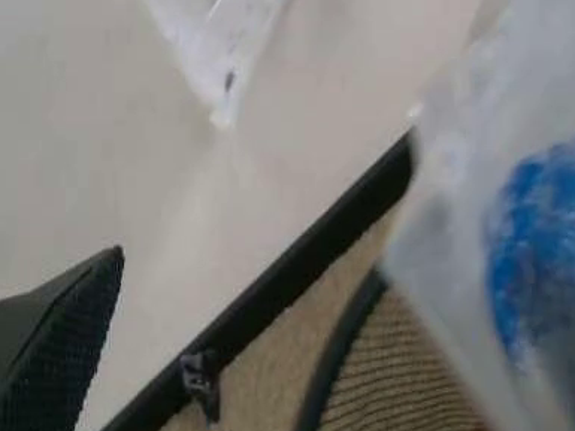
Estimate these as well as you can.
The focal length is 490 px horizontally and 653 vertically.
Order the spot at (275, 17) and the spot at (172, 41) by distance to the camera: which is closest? The spot at (172, 41)
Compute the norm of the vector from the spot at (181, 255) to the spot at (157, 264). About 2.3 cm
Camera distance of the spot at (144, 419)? About 52.0 cm
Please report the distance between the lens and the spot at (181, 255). About 46.0 cm
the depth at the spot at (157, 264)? About 45.4 cm
